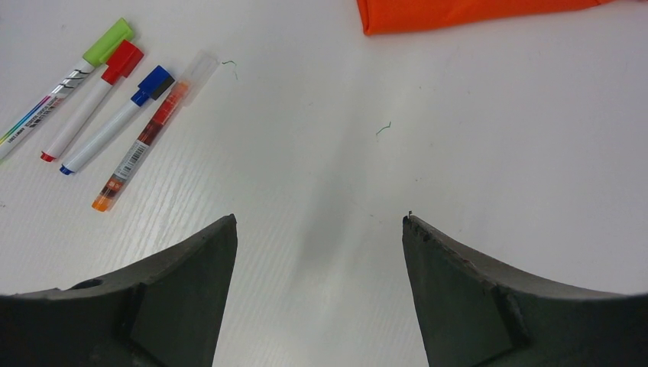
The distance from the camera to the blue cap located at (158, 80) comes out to 24.1 centimetres.
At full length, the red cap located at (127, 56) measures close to 3.3 centimetres.
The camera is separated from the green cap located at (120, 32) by 24.4 centimetres.
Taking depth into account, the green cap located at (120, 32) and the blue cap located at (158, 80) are 4.8 centimetres apart.
